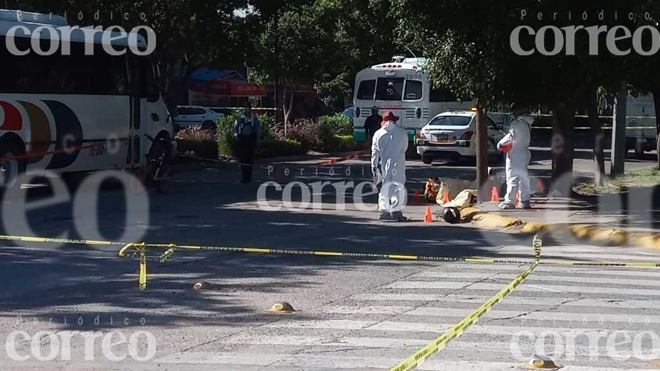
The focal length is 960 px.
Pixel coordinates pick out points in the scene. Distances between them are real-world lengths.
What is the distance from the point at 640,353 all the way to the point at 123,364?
13.5 feet

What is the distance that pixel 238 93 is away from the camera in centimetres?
6072

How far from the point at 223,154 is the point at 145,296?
20923 mm

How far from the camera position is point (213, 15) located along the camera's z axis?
27453 mm

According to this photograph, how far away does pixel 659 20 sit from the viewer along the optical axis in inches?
575

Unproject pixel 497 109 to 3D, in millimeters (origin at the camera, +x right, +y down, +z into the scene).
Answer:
(3389, -1529, 19375)

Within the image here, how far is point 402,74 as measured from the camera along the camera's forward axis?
34062mm

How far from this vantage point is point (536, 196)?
778 inches

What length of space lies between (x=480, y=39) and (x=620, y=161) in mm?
9344

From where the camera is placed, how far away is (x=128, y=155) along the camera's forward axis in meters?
22.8

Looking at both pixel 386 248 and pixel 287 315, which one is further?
pixel 386 248

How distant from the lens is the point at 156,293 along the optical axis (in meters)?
10.1

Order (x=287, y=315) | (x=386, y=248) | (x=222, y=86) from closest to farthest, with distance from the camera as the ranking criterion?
(x=287, y=315) < (x=386, y=248) < (x=222, y=86)

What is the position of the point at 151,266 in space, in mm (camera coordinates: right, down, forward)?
(-2202, 999, 11859)

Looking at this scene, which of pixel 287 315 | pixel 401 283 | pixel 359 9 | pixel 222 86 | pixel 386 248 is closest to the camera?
pixel 287 315

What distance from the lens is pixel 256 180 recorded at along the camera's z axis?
24.0m

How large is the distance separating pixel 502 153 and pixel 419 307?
2270 centimetres

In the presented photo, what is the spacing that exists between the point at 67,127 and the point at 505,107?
31.1ft

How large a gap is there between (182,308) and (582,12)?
9426 mm

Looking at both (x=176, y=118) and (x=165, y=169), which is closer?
(x=165, y=169)

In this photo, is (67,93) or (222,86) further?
(222,86)

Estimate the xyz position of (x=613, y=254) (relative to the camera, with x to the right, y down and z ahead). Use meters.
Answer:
(4.00, 0.97, 13.55)

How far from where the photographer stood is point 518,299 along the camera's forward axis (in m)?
9.98
